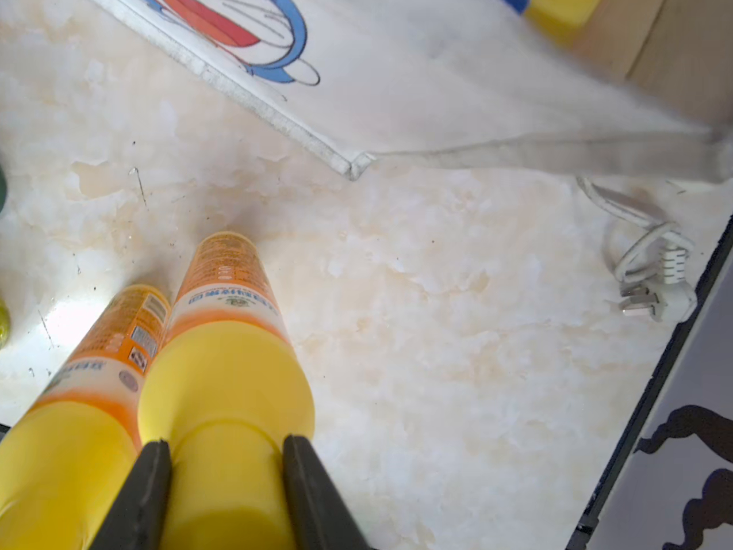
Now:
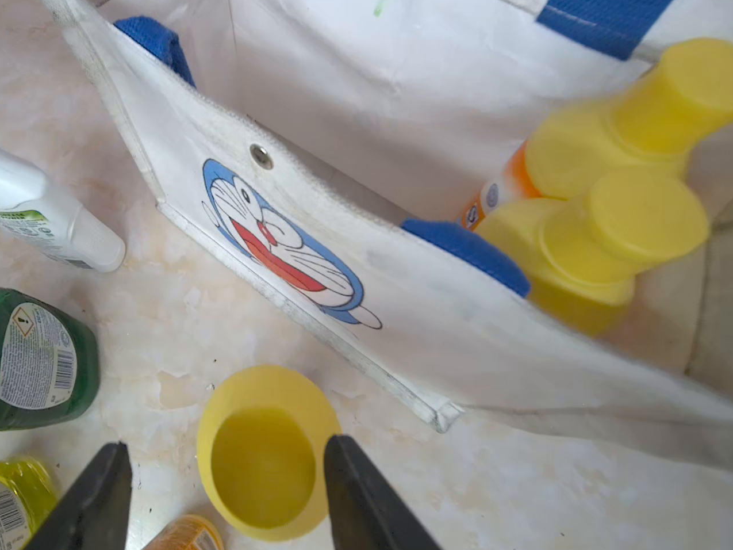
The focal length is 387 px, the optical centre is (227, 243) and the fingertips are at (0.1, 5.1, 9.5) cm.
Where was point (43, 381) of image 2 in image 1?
out of view
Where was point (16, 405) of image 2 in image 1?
out of view
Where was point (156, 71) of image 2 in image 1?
out of view
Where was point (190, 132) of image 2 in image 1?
out of view
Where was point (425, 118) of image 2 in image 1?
out of view
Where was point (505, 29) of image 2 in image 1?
out of view
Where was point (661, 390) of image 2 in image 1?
[608, 110]
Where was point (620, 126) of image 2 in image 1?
out of view
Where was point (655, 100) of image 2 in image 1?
out of view
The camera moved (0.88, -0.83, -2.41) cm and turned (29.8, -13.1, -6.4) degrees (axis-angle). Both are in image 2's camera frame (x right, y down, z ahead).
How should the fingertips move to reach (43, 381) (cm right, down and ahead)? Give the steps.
Same point in image 1: out of view, so can't triangulate
Estimated depth ≈ 28.3 cm
Right of the camera ≈ -13.5 cm
Down from the camera ≈ 9.4 cm
Offset = (right, down, depth) - fingertips = (-13.5, 9.4, 28.3) - (0.1, 5.1, 9.5) = (-13.6, 4.3, 18.8) cm
Between the fingers? no
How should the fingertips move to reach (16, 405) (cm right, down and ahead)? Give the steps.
Same point in image 1: out of view, so can't triangulate
Estimated depth ≈ 25.7 cm
Right of the camera ≈ -14.1 cm
Down from the camera ≈ 10.1 cm
Offset = (right, down, depth) - fingertips = (-14.1, 10.1, 25.7) - (0.1, 5.1, 9.5) = (-14.2, 5.0, 16.2) cm
Between the fingers? no
